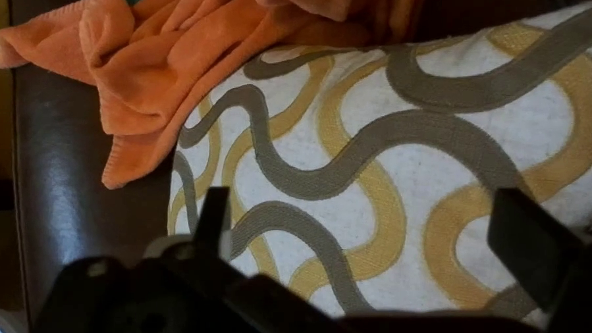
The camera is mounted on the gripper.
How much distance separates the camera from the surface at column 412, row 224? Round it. Roughly 12 in
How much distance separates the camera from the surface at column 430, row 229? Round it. Roughly 12 in
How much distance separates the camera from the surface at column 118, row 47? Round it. Roughly 20 in
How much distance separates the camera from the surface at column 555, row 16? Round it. Roughly 11 in
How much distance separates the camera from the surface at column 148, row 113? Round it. Roughly 21 in
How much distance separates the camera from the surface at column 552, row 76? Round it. Roughly 10 in
